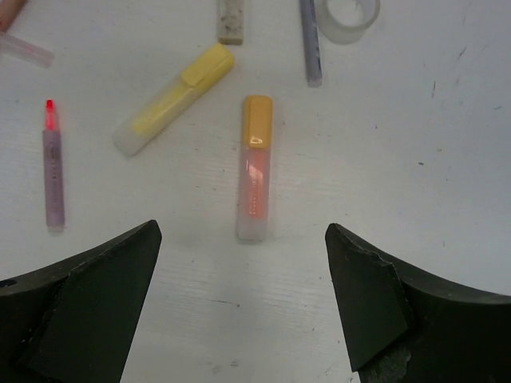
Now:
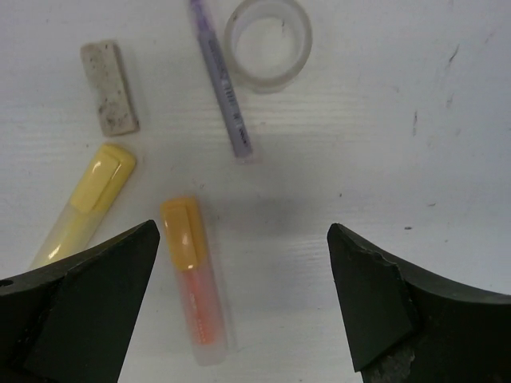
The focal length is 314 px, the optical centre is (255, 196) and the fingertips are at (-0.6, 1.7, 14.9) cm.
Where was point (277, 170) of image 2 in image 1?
[335, 97]
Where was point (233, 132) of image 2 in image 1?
[312, 59]
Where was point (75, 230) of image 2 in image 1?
[174, 98]
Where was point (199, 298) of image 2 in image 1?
[259, 174]
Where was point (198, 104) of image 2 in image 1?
[289, 38]
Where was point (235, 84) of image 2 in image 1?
[318, 30]
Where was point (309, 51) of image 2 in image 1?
[375, 18]
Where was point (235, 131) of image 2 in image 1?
[314, 58]
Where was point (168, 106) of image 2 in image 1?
[267, 34]
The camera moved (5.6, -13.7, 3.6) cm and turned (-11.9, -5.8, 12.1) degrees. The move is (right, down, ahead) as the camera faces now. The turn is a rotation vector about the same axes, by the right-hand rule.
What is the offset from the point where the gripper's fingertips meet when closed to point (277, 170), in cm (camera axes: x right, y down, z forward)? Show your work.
Match in image 1: (335, 97)
Lens distortion: small
Corrected for the turn = (335, 97) rotated by (11.9, 5.8, -12.1) degrees = (347, -6)
Parallax in y = -6 - 170 = -176 px
Pixels from centre = -6 - 196 = -202 px
Depth = (focal length × move down - pixels from centre × move ahead) / parallax = (314 × (-13.7) - (-202) × 3.6) / (-176) = (-4301.8 - (-727.2)) / (-176) = -3574.6 / (-176) = 20.3 cm
Right of the camera = (x - centre x) × depth / focal length = (277 - 255) × 20.3 / 314 = 1.4 cm
Down from the camera = (y - centre y) × depth / focal length = (170 - 196) × 20.3 / 314 = -1.7 cm
Offset = (right, down, depth) - fingertips = (1.4, -1.7, 20.3) - (-0.6, 1.7, 14.9) = (2.0, -3.4, 5.4) cm
Between the fingers? no
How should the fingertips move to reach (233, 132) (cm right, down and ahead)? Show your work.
Match in image 1: (312, 59)
Lens distortion: small
Corrected for the turn = (312, 59) rotated by (11.9, 5.8, -12.1) degrees = (313, -46)
Parallax in y = -46 - 132 = -178 px
Pixels from centre = -46 - 196 = -242 px
Depth = (focal length × move down - pixels from centre × move ahead) / parallax = (314 × (-13.7) - (-242) × 3.6) / (-178) = (-4301.8 - (-871.2)) / (-178) = -3430.6 / (-178) = 19.3 cm
Right of the camera = (x - centre x) × depth / focal length = (233 - 255) × 19.3 / 314 = -1.4 cm
Down from the camera = (y - centre y) × depth / focal length = (132 - 196) × 19.3 / 314 = -3.9 cm
Offset = (right, down, depth) - fingertips = (-1.4, -3.9, 19.3) - (-0.6, 1.7, 14.9) = (-0.8, -5.6, 4.4) cm
Between the fingers? no
